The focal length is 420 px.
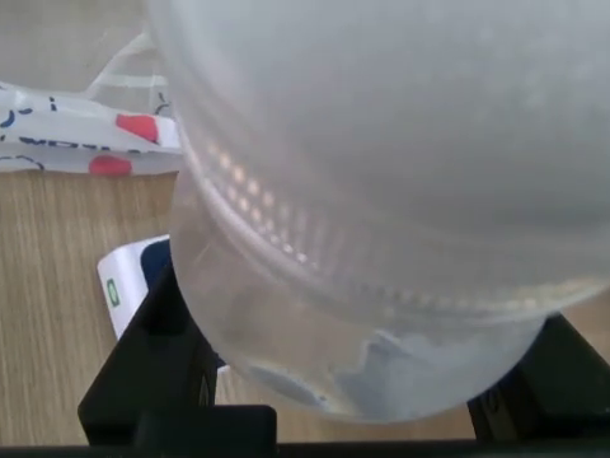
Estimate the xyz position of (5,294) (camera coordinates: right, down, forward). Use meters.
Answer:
(-0.183, 0.040, 0.245)

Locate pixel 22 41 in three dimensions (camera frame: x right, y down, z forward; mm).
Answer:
(-201, -134, 286)

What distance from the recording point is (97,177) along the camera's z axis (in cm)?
29.3

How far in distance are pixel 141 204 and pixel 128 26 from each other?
14.9 centimetres

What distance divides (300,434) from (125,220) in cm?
21.4

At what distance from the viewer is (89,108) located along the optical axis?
226 mm

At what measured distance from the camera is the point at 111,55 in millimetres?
319

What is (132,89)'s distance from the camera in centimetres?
32.3

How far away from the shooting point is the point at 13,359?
0.783 feet

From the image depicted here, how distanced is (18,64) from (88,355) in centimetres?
20.7

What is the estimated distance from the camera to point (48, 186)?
0.898ft

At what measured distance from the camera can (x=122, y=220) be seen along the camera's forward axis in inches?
11.66

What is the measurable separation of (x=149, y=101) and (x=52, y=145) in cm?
10.8

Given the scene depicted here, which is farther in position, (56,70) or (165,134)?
(56,70)

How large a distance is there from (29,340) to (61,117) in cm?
13.6

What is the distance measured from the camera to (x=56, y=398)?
24.5cm

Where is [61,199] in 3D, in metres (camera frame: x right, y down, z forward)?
(-0.166, -0.020, 0.276)

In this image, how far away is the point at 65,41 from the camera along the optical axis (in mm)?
302

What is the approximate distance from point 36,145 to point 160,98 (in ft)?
0.40
